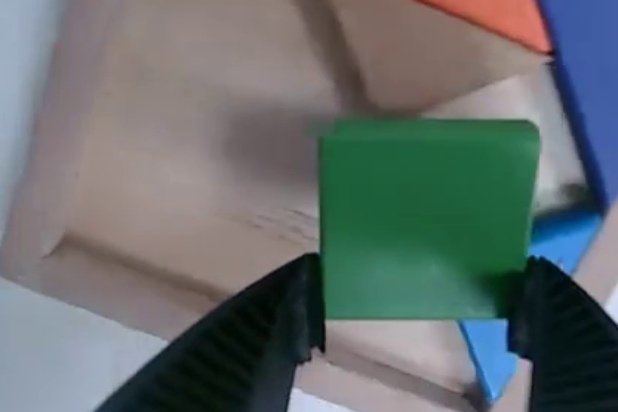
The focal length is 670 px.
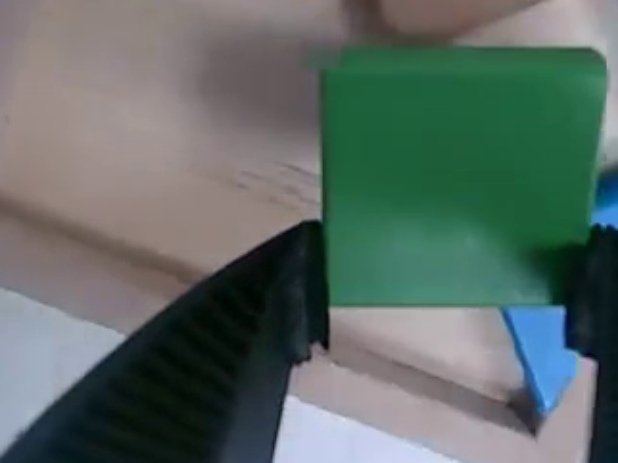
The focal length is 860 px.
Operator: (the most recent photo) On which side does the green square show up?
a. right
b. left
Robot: a
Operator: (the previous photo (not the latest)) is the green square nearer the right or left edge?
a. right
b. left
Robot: a
